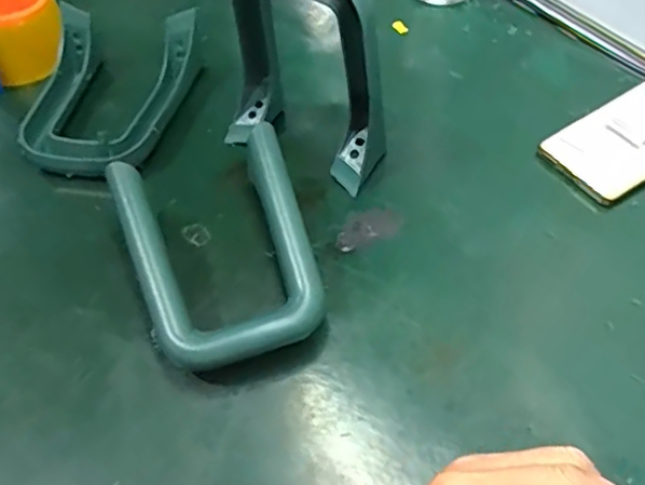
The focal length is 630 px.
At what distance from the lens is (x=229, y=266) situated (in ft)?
1.460

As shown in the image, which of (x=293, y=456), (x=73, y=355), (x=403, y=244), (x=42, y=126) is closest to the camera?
(x=293, y=456)

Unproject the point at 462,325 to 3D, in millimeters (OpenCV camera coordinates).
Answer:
(91, 54, 409)

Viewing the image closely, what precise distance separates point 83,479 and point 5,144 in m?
0.306

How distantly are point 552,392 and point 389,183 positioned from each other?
0.198 meters

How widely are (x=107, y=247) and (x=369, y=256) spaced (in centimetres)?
18.9

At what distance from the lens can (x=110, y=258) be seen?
44.9 centimetres

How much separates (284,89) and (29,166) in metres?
0.223

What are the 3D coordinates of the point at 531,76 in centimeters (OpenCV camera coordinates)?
(18.6, -14.8, 55.1)

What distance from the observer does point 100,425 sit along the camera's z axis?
378 millimetres

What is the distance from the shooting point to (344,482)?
0.351 m

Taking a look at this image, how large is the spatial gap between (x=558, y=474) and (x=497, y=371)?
0.138 meters

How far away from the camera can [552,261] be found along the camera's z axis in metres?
0.436

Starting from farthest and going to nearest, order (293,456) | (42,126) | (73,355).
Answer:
(42,126), (73,355), (293,456)

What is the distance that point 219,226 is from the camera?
1.567ft

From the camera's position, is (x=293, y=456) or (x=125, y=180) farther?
(x=125, y=180)

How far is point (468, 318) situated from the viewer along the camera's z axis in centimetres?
41.1

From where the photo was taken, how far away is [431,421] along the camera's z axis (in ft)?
1.218

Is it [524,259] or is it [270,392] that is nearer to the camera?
[270,392]

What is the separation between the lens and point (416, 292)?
426 millimetres

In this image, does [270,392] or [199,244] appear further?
[199,244]

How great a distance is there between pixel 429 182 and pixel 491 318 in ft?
0.414

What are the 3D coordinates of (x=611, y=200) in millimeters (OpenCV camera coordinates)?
(214, -31, 460)
